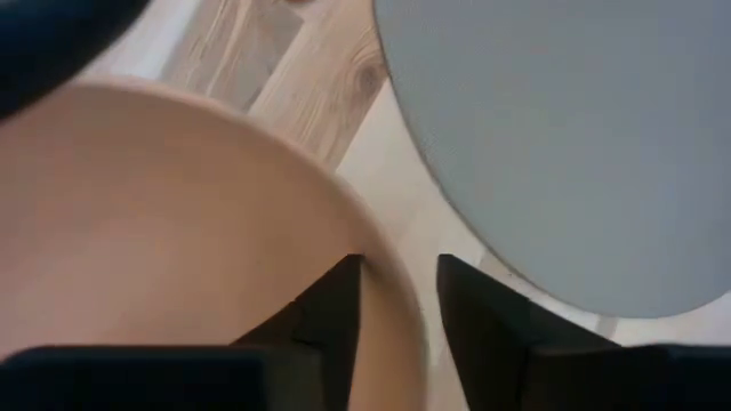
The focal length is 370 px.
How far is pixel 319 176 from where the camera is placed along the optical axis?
0.156 metres

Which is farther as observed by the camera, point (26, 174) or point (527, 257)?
point (527, 257)

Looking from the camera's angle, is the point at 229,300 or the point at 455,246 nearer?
the point at 229,300

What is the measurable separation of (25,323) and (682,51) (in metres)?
0.360

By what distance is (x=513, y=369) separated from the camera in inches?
2.48

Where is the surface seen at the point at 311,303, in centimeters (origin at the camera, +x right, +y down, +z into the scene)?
(-1.1, 1.9, 7.4)

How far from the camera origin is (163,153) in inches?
5.08

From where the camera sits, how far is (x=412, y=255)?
0.585 feet

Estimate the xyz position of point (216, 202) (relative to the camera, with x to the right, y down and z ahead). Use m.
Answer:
(-0.057, -0.002, 0.139)

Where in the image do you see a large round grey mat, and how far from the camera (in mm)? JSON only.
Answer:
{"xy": [571, 137], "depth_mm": 205}

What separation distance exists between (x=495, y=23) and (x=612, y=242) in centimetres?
14.4

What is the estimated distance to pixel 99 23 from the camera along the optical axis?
12.9cm

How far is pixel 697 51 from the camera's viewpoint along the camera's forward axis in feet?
0.770

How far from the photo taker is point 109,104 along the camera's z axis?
0.396 ft

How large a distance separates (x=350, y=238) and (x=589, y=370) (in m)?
0.122

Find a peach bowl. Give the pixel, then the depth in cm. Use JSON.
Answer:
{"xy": [173, 230], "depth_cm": 13.6}

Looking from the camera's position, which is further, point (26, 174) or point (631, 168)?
point (631, 168)

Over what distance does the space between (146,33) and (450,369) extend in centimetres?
20.1

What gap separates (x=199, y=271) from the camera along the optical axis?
0.465 feet
